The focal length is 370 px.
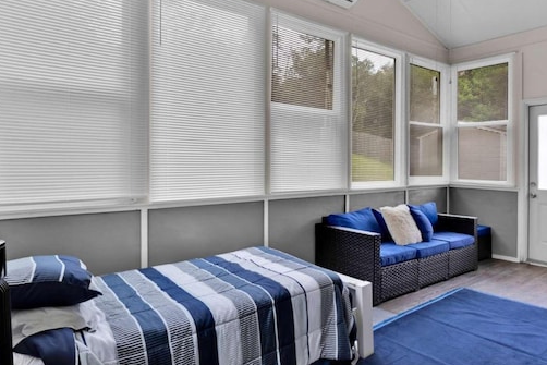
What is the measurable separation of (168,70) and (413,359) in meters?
2.71

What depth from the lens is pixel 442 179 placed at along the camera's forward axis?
5416mm

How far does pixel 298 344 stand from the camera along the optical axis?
214cm

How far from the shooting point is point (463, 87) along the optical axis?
5.28 metres

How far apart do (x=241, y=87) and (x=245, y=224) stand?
1.24 metres

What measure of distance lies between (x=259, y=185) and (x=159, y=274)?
1303 millimetres

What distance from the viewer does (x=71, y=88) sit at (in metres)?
2.43

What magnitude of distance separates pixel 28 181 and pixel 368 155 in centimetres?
344

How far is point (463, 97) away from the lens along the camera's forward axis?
528 cm

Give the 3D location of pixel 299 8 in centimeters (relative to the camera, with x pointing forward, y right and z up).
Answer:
(364, 26, 177)

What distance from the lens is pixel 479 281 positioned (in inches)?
160

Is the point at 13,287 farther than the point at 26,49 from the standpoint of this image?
No

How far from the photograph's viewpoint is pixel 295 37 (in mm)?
3651

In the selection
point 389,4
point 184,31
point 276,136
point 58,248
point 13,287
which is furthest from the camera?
point 389,4

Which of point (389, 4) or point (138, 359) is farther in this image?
point (389, 4)

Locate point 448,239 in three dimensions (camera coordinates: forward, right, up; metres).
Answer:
(4.18, 1.98, -0.64)

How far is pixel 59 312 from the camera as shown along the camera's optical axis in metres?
1.56

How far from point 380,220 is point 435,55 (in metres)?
2.77

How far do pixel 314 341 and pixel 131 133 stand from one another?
1897mm

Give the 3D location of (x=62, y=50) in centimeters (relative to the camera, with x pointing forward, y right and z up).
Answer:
(238, -140, 88)

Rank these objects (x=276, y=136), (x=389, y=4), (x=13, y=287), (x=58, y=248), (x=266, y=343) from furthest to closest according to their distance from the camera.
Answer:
(x=389, y=4) > (x=276, y=136) > (x=58, y=248) > (x=266, y=343) > (x=13, y=287)

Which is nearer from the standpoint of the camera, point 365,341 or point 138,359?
point 138,359

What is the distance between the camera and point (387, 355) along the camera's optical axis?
98.7 inches
